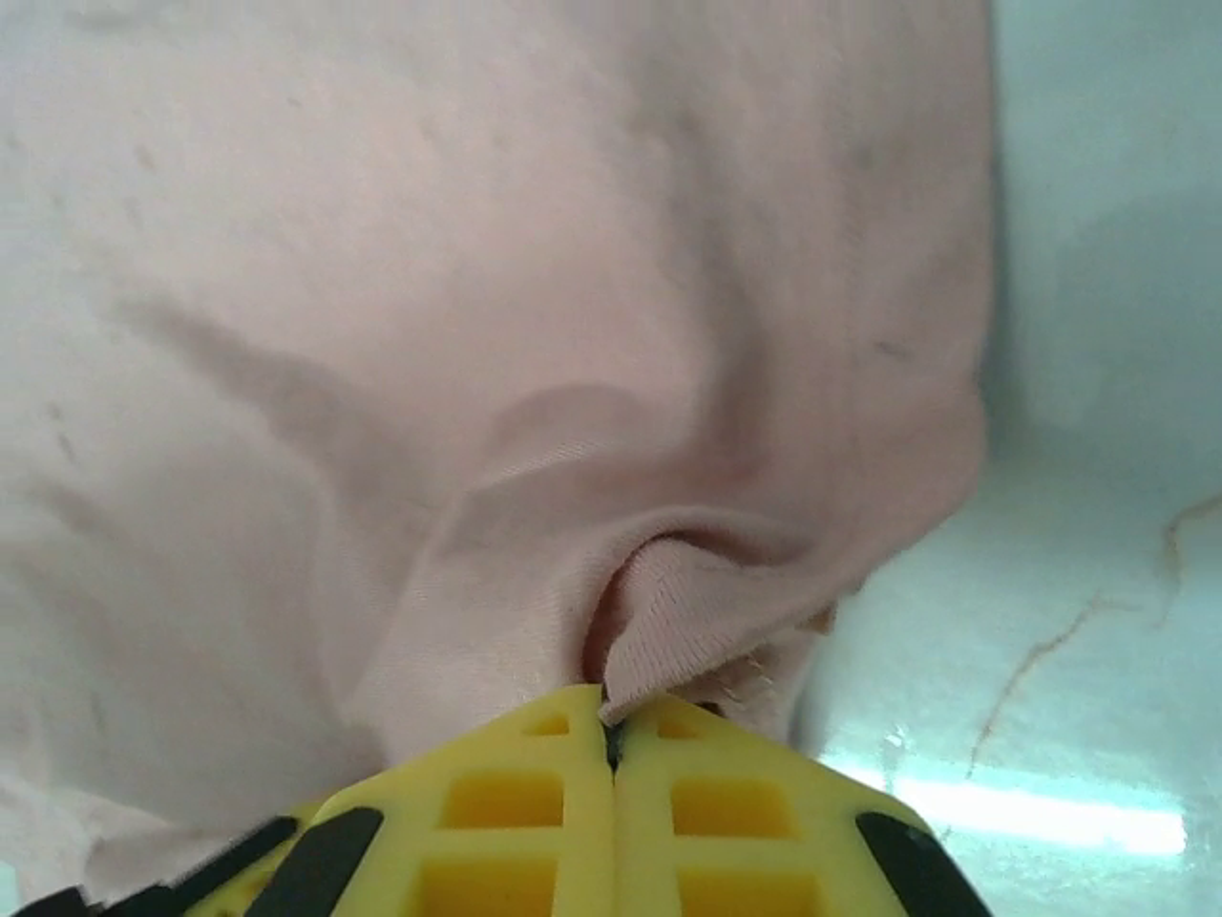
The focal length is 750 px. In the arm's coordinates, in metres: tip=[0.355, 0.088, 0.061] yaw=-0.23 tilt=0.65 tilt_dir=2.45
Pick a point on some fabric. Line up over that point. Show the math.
Fabric: pixel (478, 358)
Where the gripper would land: (715, 649)
Error right in the image: about -0.062 m
Error up in the image: about 0.042 m
Image right, in the arm's axes = (cos(yaw), sin(yaw)) = (cos(-0.23), sin(-0.23)) = (0.974, -0.228)
Image up, in the arm's axes = (-sin(yaw), cos(yaw)) = (0.228, 0.974)
Move = error right * image right + error up * image up = -0.062 * (0.974, -0.228) + 0.042 * (0.228, 0.974) = (-0.051, 0.055) m
Target = tip + move = (0.355, 0.088) + (-0.051, 0.055) = (0.304, 0.143) m
Length of the move = sqrt((-0.051)^2 + 0.055^2) = 0.075 m
Already lined up (within 0.02 m)? 0.075 >= 0.02, so no
